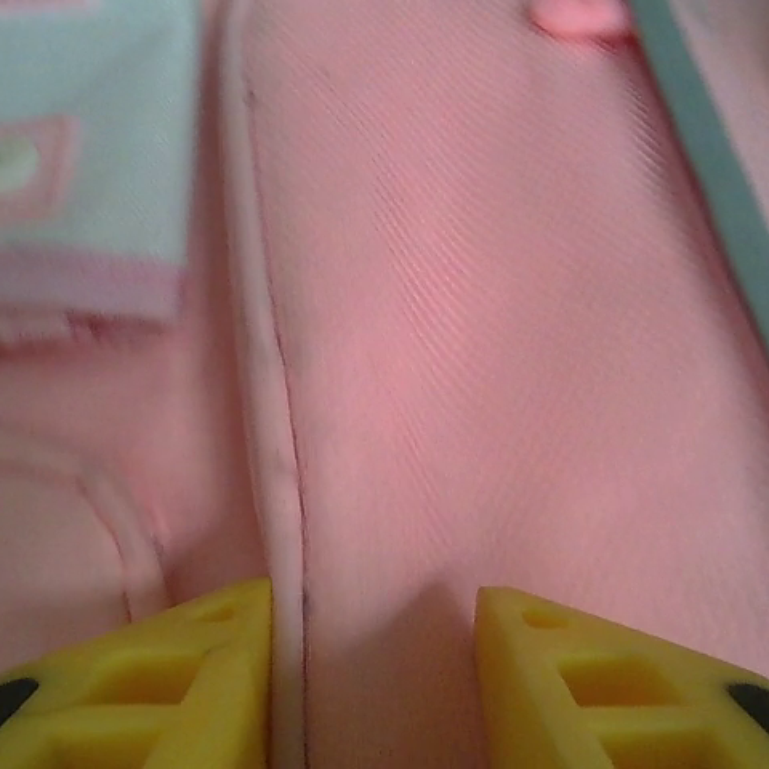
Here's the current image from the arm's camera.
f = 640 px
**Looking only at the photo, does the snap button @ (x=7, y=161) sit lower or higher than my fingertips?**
higher

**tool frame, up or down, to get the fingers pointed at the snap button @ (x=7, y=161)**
up

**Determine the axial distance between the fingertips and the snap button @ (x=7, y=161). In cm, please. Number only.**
6.4

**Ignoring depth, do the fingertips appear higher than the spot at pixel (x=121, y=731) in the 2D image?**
yes

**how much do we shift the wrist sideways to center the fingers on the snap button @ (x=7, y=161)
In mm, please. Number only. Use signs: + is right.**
-75

